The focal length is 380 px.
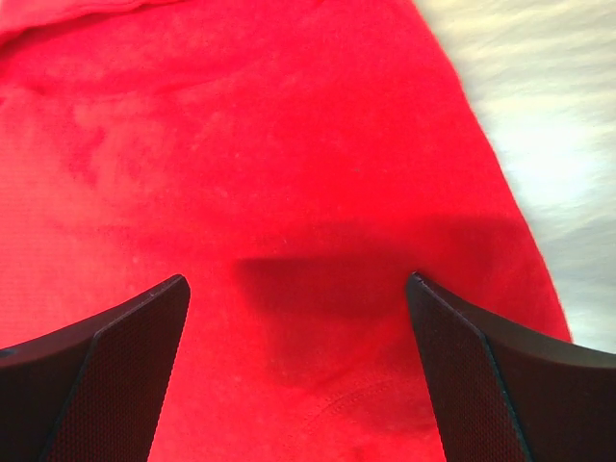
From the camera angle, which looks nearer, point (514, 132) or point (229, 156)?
point (514, 132)

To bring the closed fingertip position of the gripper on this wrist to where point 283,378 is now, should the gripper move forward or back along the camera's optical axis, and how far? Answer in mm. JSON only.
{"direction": "forward", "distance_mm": 22}

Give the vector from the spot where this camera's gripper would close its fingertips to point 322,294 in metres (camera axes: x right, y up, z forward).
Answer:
(0.011, -0.006, 0.010)

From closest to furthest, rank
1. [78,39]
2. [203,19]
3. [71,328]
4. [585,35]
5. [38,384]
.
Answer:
1. [38,384]
2. [71,328]
3. [585,35]
4. [203,19]
5. [78,39]

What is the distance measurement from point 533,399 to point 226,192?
0.13 m

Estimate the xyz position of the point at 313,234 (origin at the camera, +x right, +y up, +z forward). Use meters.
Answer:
(0.001, -0.001, 0.153)

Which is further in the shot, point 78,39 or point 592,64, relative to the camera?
point 78,39

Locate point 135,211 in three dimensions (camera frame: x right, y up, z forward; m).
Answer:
(-0.083, 0.010, 0.178)

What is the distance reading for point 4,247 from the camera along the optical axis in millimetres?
205

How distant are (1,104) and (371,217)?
196 mm

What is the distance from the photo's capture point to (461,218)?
0.14m

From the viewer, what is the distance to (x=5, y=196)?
199 millimetres

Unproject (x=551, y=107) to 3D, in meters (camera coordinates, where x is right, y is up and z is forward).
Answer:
(0.083, 0.043, 0.128)

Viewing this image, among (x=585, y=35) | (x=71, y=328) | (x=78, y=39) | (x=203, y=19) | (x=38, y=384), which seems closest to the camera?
(x=38, y=384)

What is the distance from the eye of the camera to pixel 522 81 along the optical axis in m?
0.13

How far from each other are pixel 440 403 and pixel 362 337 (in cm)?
4.8

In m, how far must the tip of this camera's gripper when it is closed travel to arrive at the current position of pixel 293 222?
0.02

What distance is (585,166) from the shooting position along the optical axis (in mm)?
128

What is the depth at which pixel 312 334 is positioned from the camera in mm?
164

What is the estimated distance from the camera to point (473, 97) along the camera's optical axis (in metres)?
0.14

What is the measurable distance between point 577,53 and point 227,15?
127mm

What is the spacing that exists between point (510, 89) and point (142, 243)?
0.552ft

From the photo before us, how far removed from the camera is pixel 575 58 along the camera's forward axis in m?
0.12

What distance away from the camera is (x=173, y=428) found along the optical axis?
188 mm

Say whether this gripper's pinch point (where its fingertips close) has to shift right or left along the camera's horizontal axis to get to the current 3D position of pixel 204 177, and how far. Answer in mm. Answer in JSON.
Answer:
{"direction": "left", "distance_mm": 40}

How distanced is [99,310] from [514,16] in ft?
0.73
